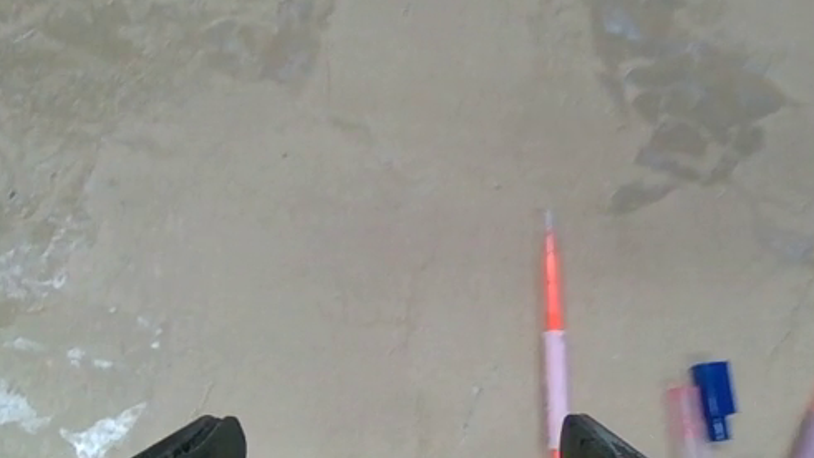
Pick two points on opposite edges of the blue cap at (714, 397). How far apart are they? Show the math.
True size ≈ 3.3 cm
Opposite edges: (708, 362), (722, 440)
Size in the image = √((722 − 708)² + (440 − 362)²) = 79 px
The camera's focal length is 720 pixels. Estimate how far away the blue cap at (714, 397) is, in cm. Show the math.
Depth = focal length × true size ÷ size in the image = 720 × 3.3 ÷ 79 = 30.1 cm
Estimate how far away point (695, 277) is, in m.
0.323
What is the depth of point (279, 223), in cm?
29.8
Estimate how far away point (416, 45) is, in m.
0.327
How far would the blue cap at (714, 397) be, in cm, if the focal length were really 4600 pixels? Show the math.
Depth = focal length × true size ÷ size in the image = 4600 × 3.3 ÷ 79 = 192.2 cm
